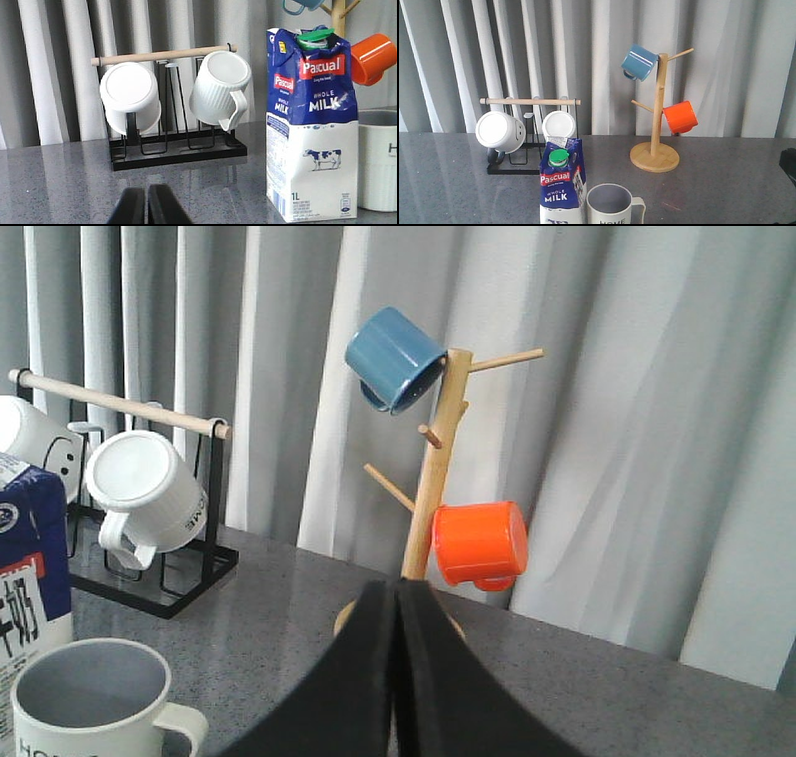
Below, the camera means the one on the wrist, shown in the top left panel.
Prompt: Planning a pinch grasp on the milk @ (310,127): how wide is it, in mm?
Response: 98 millimeters or so.

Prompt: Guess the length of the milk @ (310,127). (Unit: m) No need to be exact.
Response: Around 0.18 meters, longest side.

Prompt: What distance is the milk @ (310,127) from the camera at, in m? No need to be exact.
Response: 0.37 meters.

